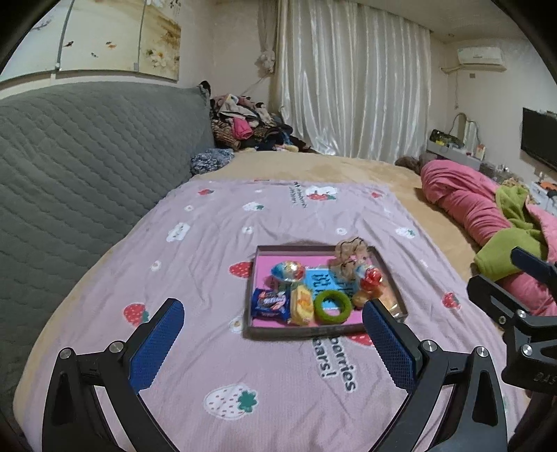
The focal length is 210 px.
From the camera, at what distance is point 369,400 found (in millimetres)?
232

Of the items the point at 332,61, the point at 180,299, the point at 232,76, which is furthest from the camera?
the point at 232,76

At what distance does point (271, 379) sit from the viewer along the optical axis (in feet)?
0.92

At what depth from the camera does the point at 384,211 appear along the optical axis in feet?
2.42

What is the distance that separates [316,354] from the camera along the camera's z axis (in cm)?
32.4

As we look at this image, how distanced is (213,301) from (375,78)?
2993mm

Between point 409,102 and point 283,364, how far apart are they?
3.29 m

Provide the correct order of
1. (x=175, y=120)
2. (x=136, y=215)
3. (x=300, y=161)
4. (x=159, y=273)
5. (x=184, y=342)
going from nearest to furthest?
(x=184, y=342)
(x=159, y=273)
(x=136, y=215)
(x=175, y=120)
(x=300, y=161)

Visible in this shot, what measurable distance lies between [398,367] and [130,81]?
1.45 m

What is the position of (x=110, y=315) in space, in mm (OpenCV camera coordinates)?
(-341, 161, 328)

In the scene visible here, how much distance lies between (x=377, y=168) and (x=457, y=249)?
94.9 centimetres

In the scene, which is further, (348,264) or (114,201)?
(114,201)

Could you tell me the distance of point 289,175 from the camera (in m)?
1.09

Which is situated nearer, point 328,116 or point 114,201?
point 114,201

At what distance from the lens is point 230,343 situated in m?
0.33

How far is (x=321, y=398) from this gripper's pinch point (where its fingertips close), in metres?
0.24

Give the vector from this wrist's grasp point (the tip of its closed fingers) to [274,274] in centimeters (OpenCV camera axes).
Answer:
(-0.2, 4.0, 31.1)

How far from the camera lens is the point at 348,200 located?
0.80 meters

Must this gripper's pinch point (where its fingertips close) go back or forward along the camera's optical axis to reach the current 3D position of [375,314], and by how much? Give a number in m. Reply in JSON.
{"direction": "back", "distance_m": 0.034}

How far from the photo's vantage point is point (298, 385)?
0.27 metres

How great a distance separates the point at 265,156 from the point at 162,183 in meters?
0.80

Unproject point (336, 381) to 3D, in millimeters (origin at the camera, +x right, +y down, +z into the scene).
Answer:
(95, 224, 271)

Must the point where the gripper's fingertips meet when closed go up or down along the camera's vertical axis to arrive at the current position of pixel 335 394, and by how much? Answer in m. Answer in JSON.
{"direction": "down", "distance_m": 0.199}

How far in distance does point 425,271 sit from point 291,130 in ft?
6.83

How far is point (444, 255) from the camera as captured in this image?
52.9 centimetres

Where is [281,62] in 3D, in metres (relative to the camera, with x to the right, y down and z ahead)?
(0.072, -2.069, 1.896)
